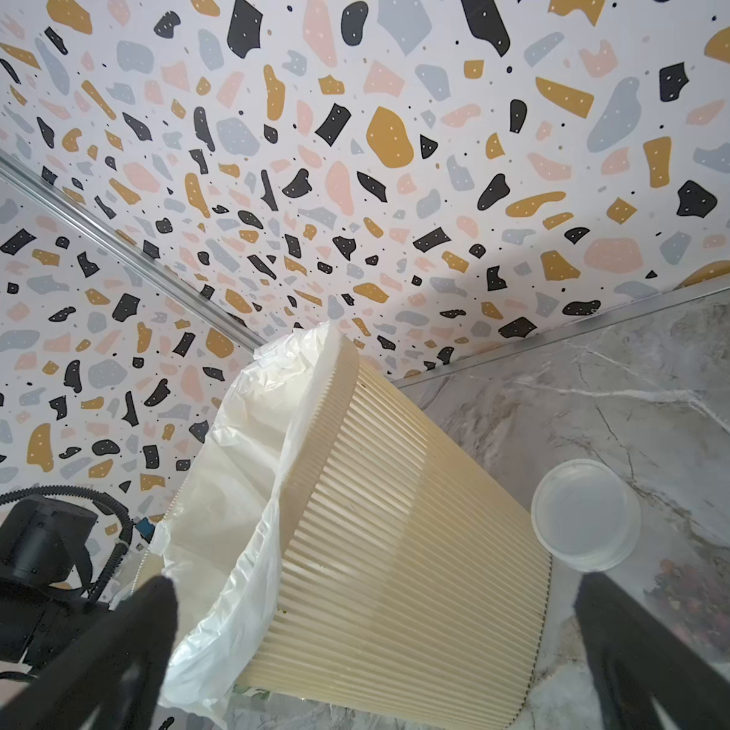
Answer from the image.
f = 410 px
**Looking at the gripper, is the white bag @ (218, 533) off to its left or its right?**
left

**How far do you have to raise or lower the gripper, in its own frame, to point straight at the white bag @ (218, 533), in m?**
down by 0.245

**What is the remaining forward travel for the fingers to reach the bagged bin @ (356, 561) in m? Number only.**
0.119

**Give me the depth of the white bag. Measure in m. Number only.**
0.419

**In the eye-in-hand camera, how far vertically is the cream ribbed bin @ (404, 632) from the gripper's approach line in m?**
down by 0.195

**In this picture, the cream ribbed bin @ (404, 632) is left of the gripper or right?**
right

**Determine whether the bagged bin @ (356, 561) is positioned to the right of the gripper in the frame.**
no

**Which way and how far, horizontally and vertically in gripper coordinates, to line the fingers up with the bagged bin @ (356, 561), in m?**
left by 0.015, then down by 0.136

